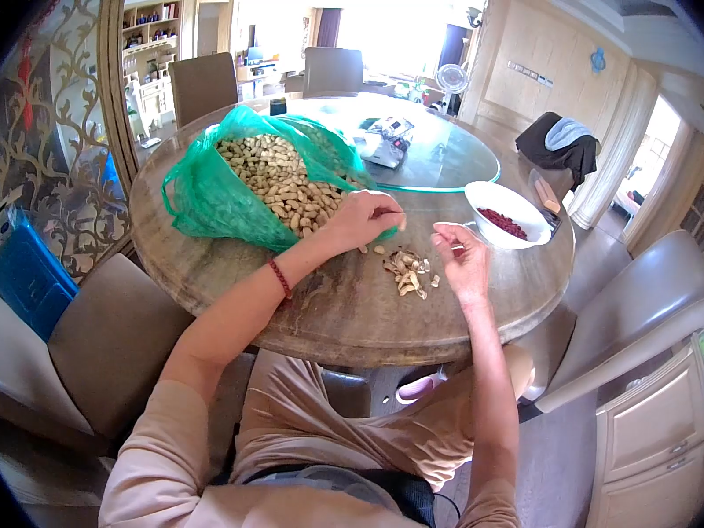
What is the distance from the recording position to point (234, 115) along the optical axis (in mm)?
444

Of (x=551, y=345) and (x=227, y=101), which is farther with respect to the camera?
(x=227, y=101)

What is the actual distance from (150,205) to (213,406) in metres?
0.47

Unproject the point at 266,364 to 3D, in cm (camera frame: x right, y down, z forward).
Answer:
(-18.9, 21.9, 54.6)

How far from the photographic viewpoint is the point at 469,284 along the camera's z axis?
0.33m

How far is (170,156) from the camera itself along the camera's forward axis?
2.103 ft

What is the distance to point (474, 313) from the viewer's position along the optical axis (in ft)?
1.05

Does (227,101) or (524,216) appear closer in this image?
(524,216)

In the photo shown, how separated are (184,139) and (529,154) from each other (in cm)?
156.5

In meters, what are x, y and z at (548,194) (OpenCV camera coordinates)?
(0.592, -0.215, 0.644)

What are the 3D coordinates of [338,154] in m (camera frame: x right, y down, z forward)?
(-0.025, -0.198, 0.460)

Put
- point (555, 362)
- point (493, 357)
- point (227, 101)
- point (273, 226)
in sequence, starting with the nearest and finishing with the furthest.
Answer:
1. point (493, 357)
2. point (273, 226)
3. point (555, 362)
4. point (227, 101)

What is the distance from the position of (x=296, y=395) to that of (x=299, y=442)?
0.372ft

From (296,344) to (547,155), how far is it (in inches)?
54.46

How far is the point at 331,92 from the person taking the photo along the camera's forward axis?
60.76 inches

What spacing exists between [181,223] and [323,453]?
42.8 cm

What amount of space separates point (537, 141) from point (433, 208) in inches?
43.03

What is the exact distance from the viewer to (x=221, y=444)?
0.44 metres

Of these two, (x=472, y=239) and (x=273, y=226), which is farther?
(x=273, y=226)

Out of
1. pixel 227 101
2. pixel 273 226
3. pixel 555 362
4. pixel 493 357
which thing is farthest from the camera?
pixel 227 101

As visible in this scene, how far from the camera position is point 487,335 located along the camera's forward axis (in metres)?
0.31

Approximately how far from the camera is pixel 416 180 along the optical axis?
606 millimetres

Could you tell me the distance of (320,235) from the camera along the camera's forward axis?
1.069 ft
